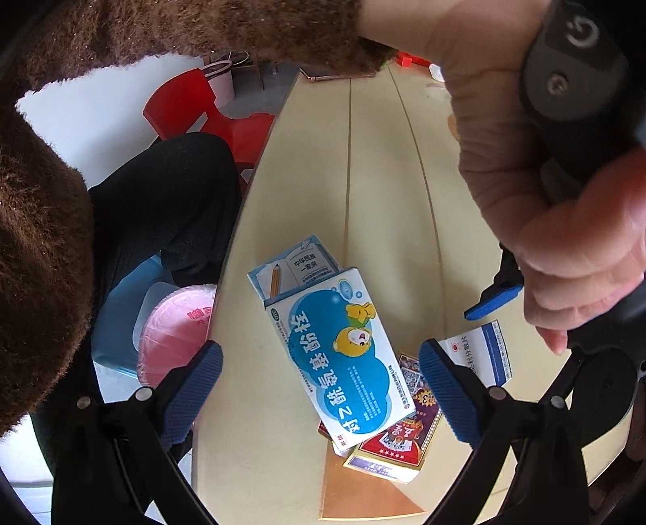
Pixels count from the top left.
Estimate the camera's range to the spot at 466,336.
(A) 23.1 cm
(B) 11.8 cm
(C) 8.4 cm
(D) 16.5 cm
(D)
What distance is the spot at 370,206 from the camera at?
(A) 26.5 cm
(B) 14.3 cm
(A)
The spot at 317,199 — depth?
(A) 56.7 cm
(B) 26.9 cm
(B)
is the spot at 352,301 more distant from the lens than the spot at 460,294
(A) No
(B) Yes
(A)
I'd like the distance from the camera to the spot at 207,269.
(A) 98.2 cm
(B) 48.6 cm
(B)
